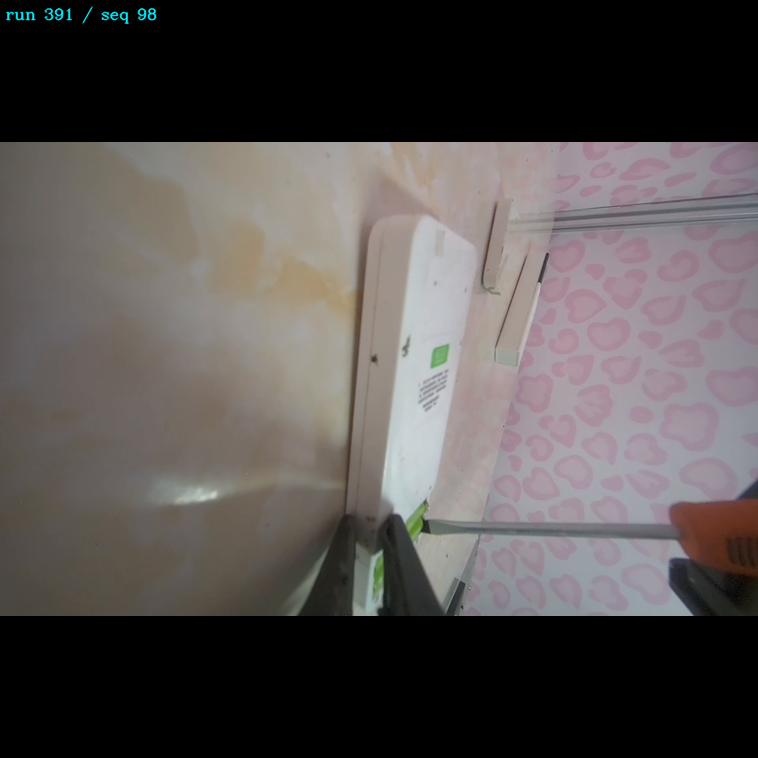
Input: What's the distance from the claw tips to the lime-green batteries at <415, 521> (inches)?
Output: ~1.2 inches
